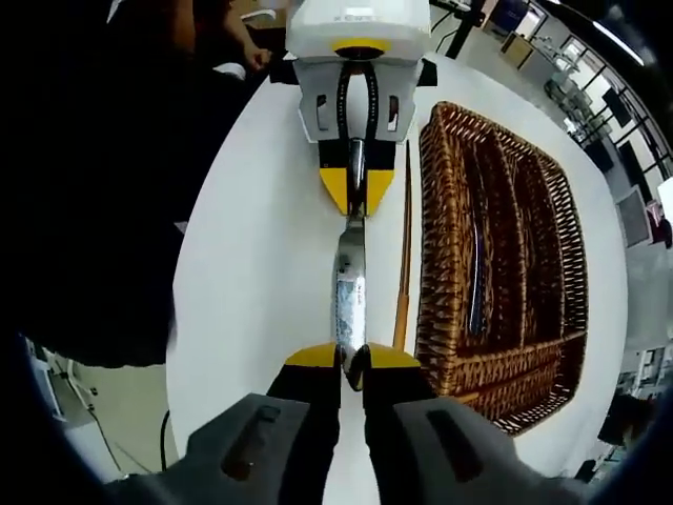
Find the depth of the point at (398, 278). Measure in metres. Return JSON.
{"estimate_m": 0.188}
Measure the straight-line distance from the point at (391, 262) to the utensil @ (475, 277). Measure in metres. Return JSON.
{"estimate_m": 0.089}
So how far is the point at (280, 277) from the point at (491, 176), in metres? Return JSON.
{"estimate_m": 0.249}
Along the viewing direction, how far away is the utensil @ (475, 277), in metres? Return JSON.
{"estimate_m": 0.192}
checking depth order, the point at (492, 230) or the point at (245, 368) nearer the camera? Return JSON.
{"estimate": "point at (245, 368)"}
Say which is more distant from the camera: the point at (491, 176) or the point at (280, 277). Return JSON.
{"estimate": "point at (491, 176)"}
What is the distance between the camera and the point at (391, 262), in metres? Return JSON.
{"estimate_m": 0.191}
